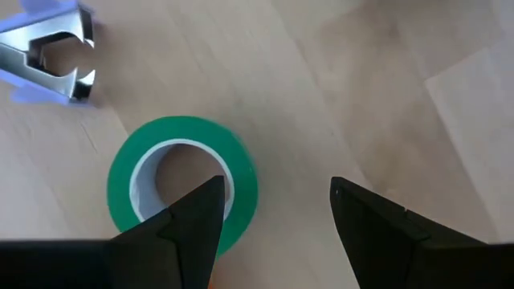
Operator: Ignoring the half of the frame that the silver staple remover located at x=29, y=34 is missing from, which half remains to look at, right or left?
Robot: Left
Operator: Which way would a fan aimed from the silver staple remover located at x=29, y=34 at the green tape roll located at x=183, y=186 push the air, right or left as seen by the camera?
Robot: Right
